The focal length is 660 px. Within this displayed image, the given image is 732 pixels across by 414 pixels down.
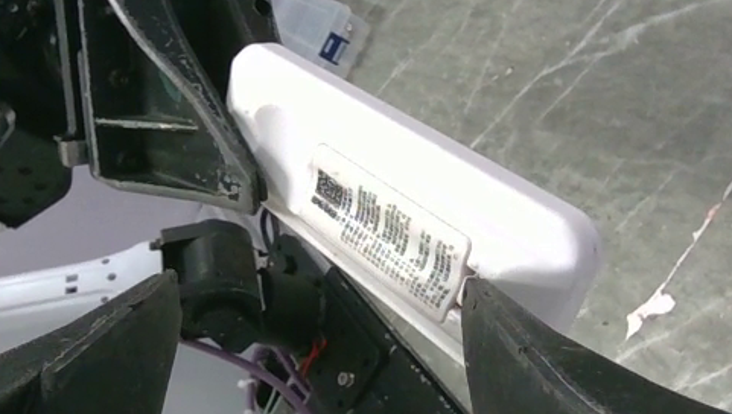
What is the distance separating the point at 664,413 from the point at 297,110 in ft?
0.442

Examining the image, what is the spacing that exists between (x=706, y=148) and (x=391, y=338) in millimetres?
255

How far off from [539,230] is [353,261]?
57mm

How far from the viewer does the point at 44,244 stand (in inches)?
29.00

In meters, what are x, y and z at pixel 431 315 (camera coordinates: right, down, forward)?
(0.016, 0.027, 0.163)

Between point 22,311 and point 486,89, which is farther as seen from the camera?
point 486,89

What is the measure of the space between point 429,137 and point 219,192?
0.076 meters

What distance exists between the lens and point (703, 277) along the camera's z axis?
1.157 feet

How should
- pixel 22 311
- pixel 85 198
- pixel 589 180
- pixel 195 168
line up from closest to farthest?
pixel 195 168, pixel 589 180, pixel 22 311, pixel 85 198

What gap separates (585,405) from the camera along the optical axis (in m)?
0.078

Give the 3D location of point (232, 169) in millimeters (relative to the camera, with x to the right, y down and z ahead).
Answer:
(-41, -11, 201)

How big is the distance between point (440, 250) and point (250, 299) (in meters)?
0.347

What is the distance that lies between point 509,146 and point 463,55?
0.350 ft

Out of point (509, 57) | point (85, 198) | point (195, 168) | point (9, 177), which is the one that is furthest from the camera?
point (85, 198)

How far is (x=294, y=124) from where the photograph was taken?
0.189 meters

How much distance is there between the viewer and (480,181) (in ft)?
0.502

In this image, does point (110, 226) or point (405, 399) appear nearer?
point (405, 399)

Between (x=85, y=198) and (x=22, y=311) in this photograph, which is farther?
(x=85, y=198)

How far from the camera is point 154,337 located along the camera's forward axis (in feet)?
0.419

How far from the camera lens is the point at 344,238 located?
17.8 centimetres

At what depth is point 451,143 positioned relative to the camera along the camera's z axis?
167 mm

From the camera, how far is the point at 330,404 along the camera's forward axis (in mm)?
525

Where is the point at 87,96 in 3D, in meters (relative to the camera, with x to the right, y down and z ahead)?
(-0.099, -0.039, 0.231)
